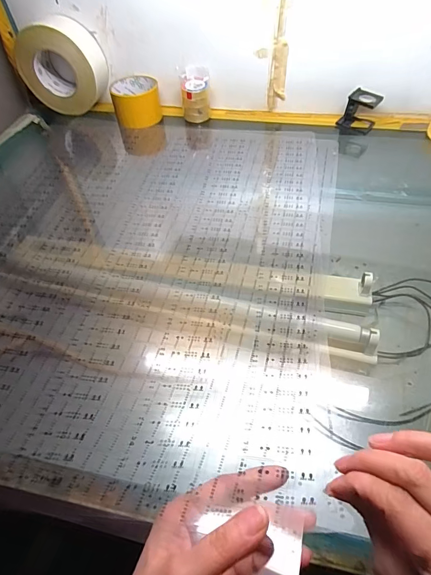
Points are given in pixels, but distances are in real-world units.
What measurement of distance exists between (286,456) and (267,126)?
1.968ft

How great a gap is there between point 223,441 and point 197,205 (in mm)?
319

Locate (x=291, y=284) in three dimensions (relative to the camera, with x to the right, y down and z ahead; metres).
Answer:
(0.085, -0.003, 0.397)

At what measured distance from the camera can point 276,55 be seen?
0.576 metres

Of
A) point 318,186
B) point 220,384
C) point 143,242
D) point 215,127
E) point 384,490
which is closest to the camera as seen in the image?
point 384,490

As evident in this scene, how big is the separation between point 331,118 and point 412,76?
0.130m

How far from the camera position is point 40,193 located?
20.91 inches

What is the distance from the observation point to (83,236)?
0.462m

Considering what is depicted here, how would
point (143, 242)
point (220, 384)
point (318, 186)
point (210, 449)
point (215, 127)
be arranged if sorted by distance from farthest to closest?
point (215, 127)
point (318, 186)
point (143, 242)
point (220, 384)
point (210, 449)

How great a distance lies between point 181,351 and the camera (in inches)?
13.73

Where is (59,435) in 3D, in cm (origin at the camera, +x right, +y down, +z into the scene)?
(-13.3, 12.6, 30.0)

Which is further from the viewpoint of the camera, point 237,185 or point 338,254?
point 338,254

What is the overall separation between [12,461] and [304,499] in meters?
0.233

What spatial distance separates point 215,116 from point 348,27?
247 mm

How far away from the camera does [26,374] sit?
1.126ft

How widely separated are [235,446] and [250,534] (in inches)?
2.81

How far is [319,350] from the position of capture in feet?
1.094

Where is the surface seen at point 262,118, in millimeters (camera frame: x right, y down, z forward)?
(87, -312, 654)

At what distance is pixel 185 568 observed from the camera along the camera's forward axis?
19.3 centimetres

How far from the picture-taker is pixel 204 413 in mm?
297

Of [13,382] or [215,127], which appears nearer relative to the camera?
[13,382]

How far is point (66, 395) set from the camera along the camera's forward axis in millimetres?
327

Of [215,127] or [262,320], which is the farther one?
[215,127]
